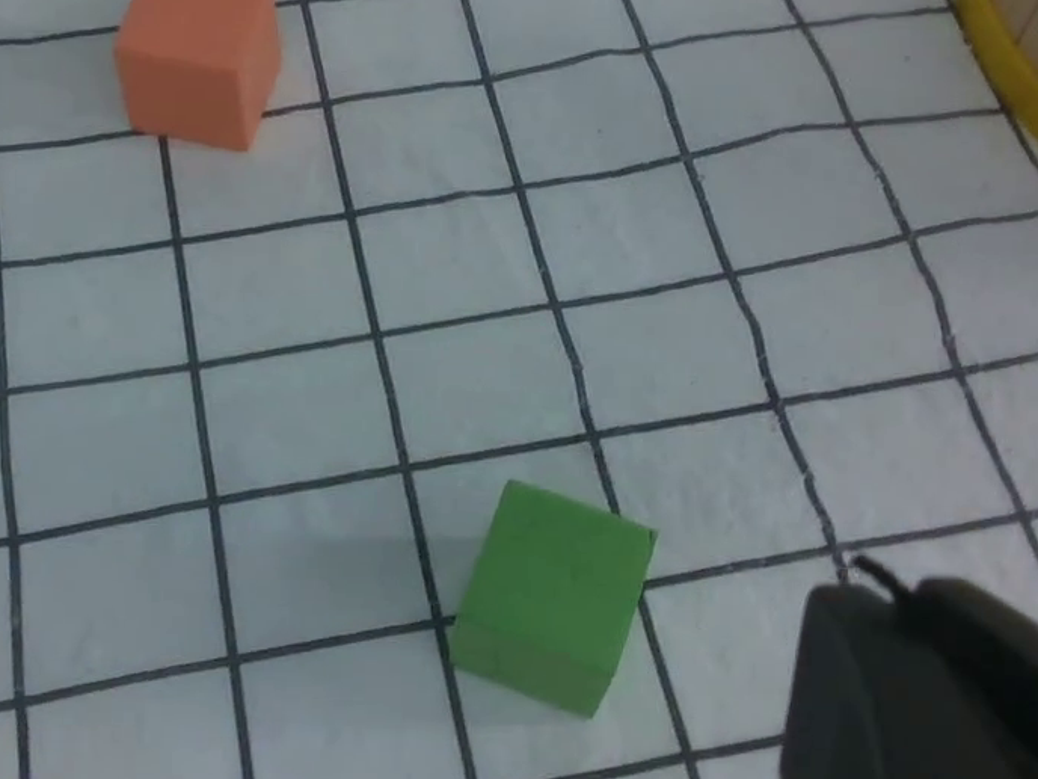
The way the green cube located at (543, 622) must go, vertically in the frame, to land at the orange cube located at (195, 52) is up.
Horizontally in the image, the orange cube located at (195, 52) is, relative to the green cube located at (543, 622), to the left.
